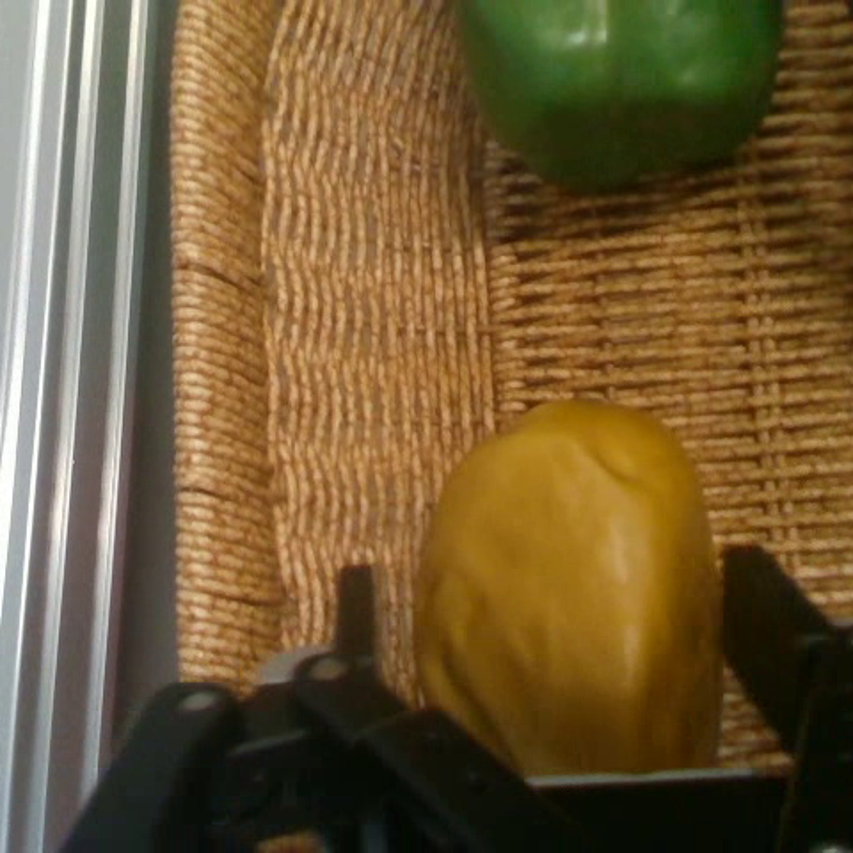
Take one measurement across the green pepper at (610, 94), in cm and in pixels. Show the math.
True size: about 5.7 cm
Endpoints: (477, 94), (770, 94)
Apparent size = 770 - 477 = 293 px
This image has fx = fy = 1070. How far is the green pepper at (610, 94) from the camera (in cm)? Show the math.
Distance from the camera = focal length * true size / apparent size = 1070 * 5.7 / 293 = 20.8 cm
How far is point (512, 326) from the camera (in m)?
0.256
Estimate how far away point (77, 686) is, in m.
0.433
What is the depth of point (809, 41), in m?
0.235
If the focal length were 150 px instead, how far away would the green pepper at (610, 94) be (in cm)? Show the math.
Distance from the camera = focal length * true size / apparent size = 150 * 5.7 / 293 = 2.9 cm
